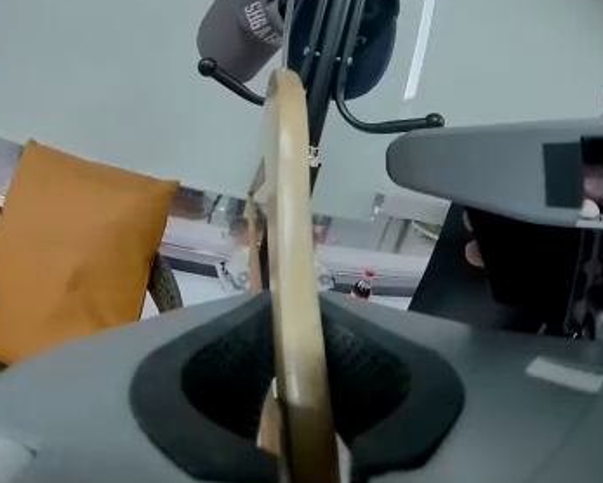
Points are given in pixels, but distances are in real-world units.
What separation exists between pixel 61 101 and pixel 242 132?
0.573 m

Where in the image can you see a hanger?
[282, 176]

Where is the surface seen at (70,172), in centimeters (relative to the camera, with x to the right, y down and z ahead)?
(-50.5, -11.8, 44.4)

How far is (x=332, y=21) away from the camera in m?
0.228

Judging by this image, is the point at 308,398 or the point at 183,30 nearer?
the point at 308,398

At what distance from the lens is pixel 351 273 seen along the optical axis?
1.207m

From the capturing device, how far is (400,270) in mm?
1312

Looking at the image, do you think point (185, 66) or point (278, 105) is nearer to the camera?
point (278, 105)

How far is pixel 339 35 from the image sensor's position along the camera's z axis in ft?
0.774

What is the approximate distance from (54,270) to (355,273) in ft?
3.536

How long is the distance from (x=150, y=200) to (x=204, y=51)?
1.136 feet

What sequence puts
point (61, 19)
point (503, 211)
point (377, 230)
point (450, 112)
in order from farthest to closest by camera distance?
1. point (377, 230)
2. point (450, 112)
3. point (61, 19)
4. point (503, 211)

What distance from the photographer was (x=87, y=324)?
1.454ft

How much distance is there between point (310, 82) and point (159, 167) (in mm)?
590

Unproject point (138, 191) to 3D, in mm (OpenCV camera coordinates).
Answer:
(-353, -91, 503)

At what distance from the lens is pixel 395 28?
0.837 ft

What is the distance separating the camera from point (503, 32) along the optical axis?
2.147ft

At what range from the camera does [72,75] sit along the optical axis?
0.495m
